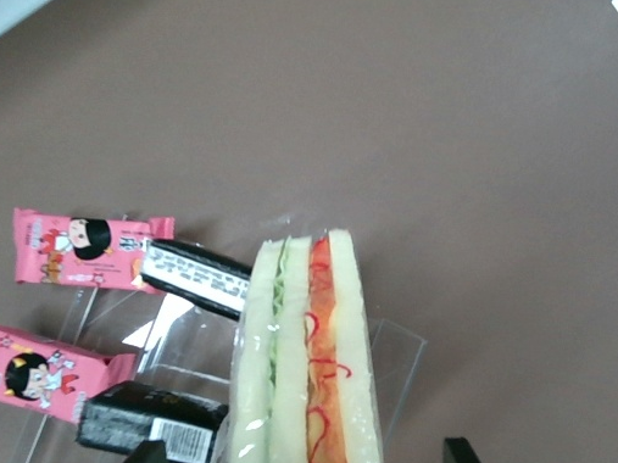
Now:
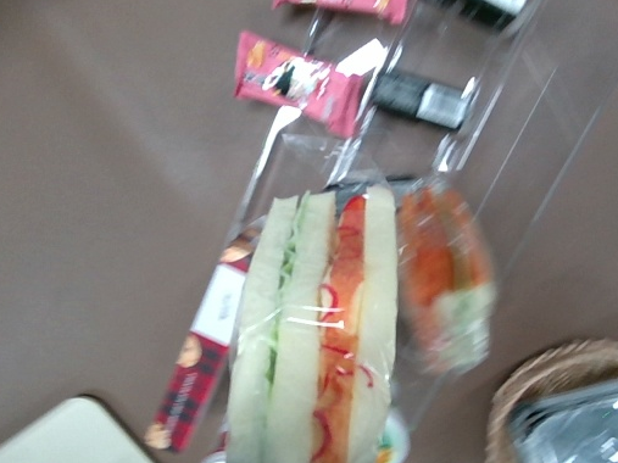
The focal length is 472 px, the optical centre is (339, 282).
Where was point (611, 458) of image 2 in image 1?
out of view
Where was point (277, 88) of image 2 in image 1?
[8, 387]
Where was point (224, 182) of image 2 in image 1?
out of view
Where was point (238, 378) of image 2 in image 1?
moved
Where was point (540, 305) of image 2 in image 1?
out of view
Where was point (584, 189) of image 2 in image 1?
[438, 460]
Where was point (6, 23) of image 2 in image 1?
out of view
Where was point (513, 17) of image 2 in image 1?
hidden
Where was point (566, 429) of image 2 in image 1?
out of view
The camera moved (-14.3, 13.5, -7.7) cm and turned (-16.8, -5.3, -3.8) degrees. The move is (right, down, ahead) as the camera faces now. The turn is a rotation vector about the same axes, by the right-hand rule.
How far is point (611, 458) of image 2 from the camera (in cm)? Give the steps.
Match in image 1: out of view, so can't triangulate
Depth ≈ 48.5 cm
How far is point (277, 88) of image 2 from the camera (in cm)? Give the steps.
Match in image 1: (8, 387)
Lens distortion: small
Without the rotation = (8, 387) rotated by (16.8, 5.3, 3.8) degrees = (72, 226)
Disparity in x = 72 - 277 = -205 px
Pixels from centre = 72 - 339 = -267 px
Depth = (focal length * move right - pixels from centre * move ahead) / disparity = (472 * (-14.3) - (-267) * (-7.7)) / (-205) = (-6749.6 - 2055.9) / (-205) = -8805.5 / (-205) = 43.0 cm
